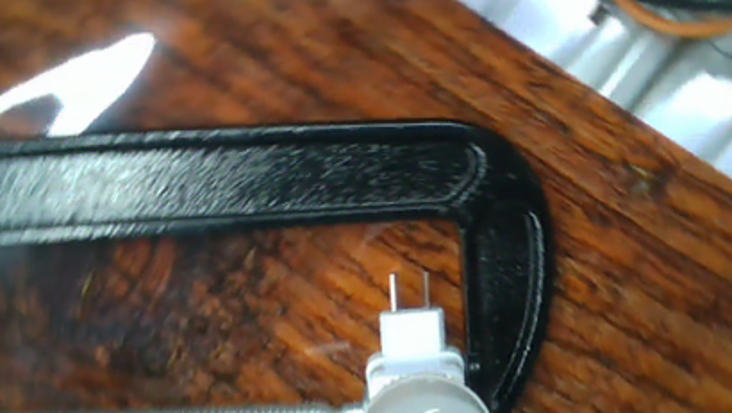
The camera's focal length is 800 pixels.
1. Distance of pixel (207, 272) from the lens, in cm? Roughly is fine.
roughly 37 cm
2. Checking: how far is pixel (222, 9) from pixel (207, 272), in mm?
roughly 117 mm
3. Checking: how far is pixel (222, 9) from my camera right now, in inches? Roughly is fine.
roughly 14 in
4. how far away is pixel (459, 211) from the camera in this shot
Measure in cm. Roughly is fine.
roughly 35 cm
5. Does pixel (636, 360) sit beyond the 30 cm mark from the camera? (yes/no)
yes
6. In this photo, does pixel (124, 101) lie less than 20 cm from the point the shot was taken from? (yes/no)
no
